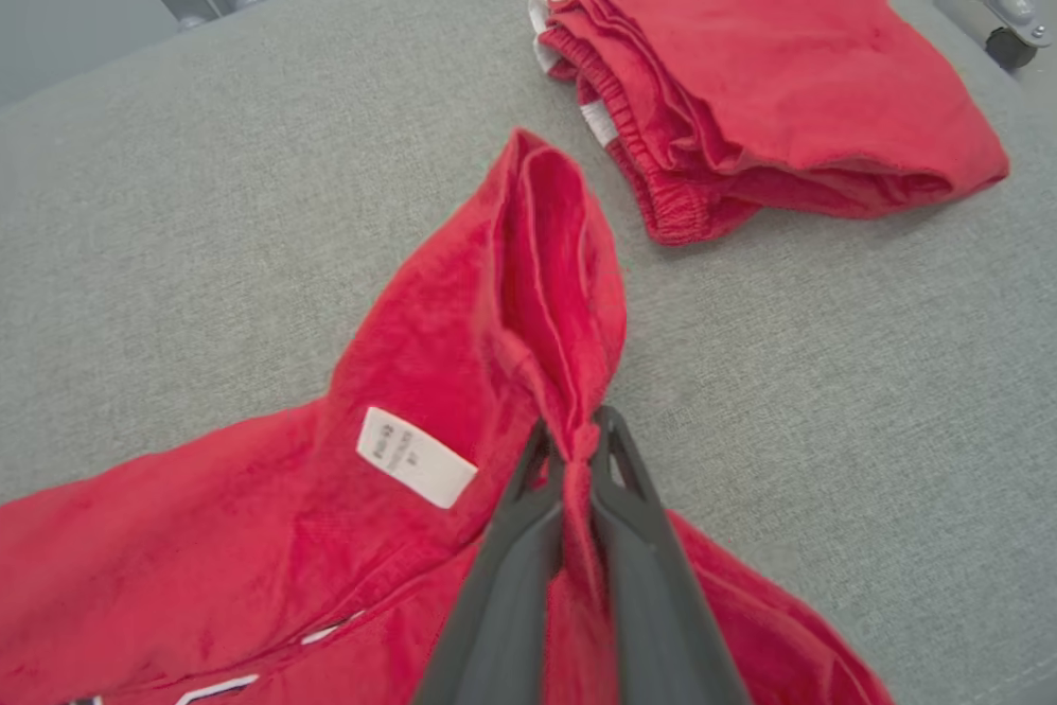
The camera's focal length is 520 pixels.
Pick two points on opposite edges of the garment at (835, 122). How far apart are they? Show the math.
True size ≈ 15.8 cm
Endpoints: (588, 122), (986, 122)
Size in pixels = 986 - 588 = 398 px
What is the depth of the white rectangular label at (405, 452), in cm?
14.4
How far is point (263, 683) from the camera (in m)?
0.157
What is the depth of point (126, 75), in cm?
29.6
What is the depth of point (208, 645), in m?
0.159
